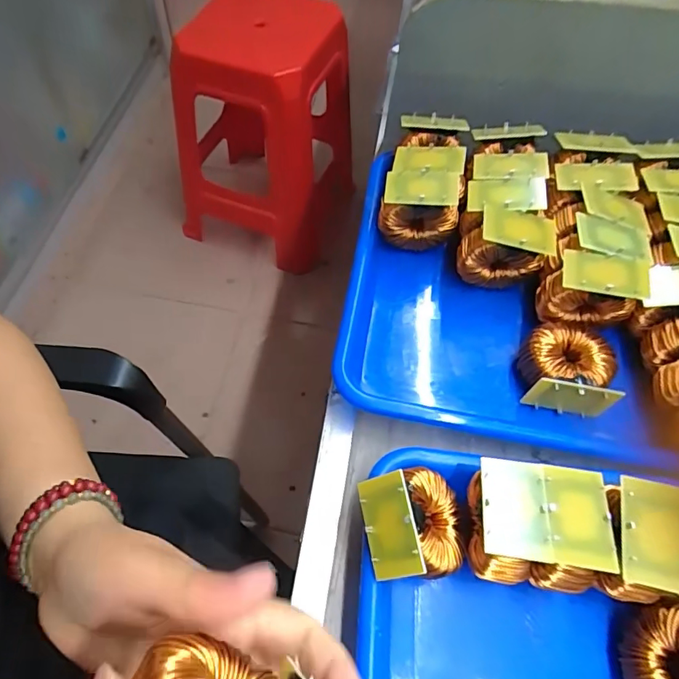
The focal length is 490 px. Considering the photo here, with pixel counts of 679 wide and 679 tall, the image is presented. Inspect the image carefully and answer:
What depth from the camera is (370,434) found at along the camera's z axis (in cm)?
32.8

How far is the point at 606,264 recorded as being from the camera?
330 mm

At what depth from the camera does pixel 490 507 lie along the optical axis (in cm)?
24.5

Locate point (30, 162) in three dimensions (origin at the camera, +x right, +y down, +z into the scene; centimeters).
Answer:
(-79.9, -45.1, 120.8)

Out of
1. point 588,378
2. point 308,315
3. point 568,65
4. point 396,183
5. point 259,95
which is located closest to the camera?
point 588,378

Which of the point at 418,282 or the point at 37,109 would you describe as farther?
the point at 37,109

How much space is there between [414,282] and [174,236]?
3.502 ft

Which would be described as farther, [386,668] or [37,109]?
[37,109]

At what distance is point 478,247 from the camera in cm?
35.8

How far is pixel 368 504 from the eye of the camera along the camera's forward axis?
25.7cm

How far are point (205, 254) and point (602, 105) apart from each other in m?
1.004

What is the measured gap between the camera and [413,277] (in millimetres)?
400

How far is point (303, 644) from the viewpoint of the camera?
7.05 inches

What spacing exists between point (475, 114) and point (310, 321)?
78.0 cm

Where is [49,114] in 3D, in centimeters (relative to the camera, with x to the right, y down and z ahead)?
(-75.0, -57.3, 122.4)

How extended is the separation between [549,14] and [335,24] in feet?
2.379

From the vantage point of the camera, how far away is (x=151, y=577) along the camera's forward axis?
0.154m

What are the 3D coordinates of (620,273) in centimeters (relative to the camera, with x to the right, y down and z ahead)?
(16.9, -3.8, 32.7)

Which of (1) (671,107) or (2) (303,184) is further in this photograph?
(2) (303,184)

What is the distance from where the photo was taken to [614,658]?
25.6 cm

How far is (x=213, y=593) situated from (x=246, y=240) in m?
1.150

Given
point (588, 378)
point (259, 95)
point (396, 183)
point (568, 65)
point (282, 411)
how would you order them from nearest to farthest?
point (588, 378) → point (396, 183) → point (568, 65) → point (259, 95) → point (282, 411)

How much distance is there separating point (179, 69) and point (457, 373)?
0.929 meters
